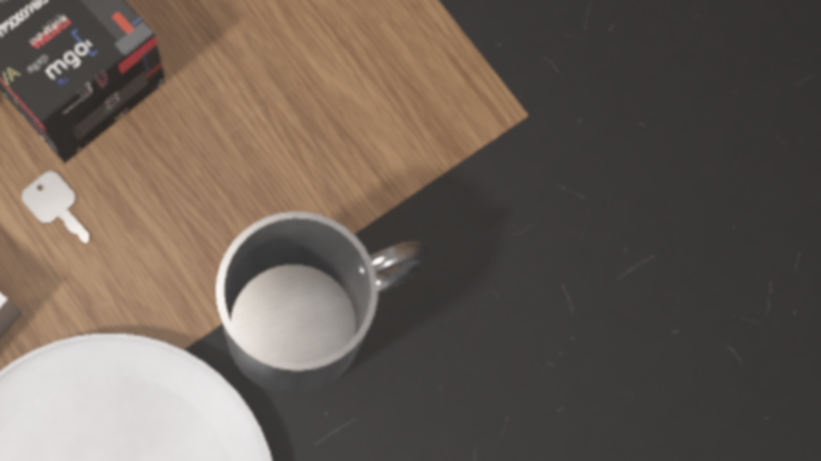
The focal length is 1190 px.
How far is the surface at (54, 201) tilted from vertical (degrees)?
90
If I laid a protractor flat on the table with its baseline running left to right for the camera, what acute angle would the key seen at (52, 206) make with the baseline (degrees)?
47
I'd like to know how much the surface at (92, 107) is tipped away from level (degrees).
90
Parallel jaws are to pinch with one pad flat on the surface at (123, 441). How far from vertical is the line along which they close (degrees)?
0
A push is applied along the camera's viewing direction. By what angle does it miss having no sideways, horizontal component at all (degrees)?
15
